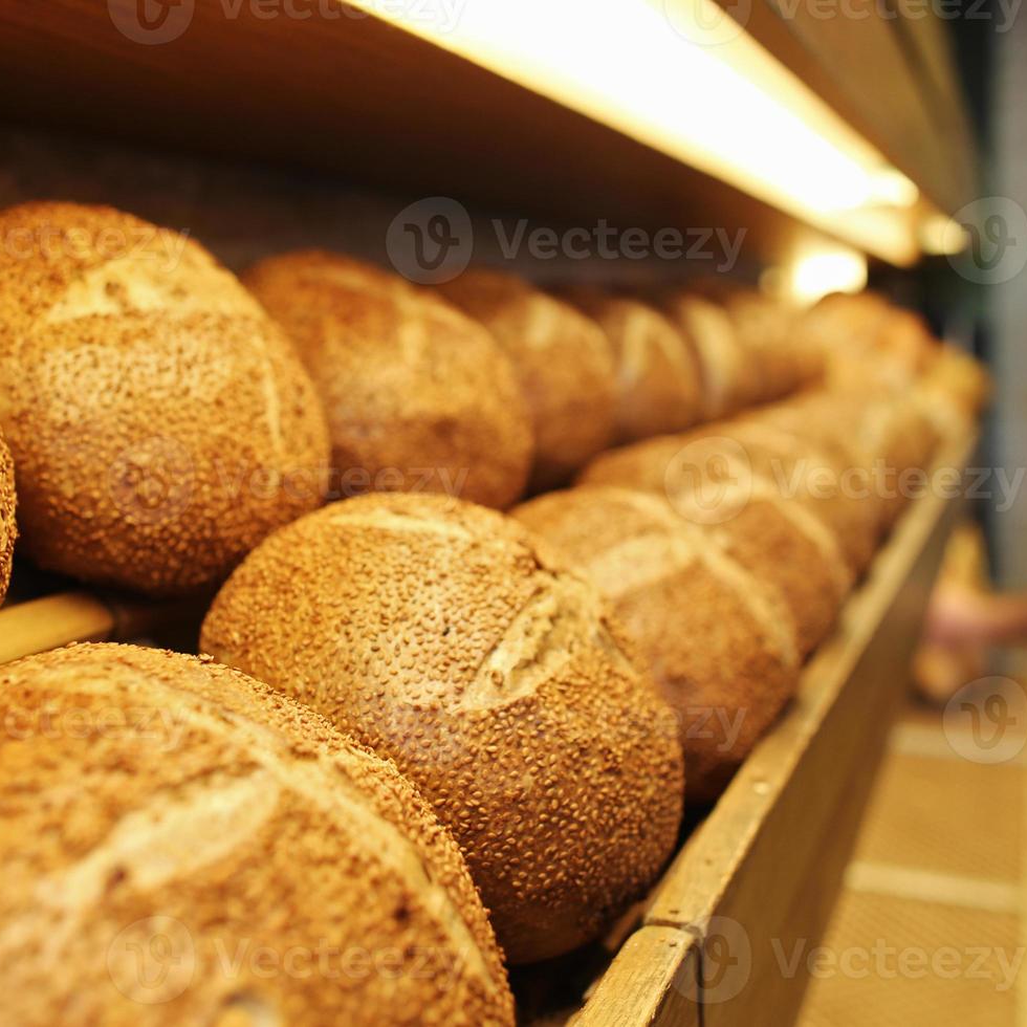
| lens-to-round sesame bread loaf at pixel column 475, row 698 distance | 54 centimeters |
| closer: the surface at column 670, row 563 or the surface at column 134, row 554 | The surface at column 134, row 554 |
| the surface at column 131, row 336 depth estimate | 57 centimeters |
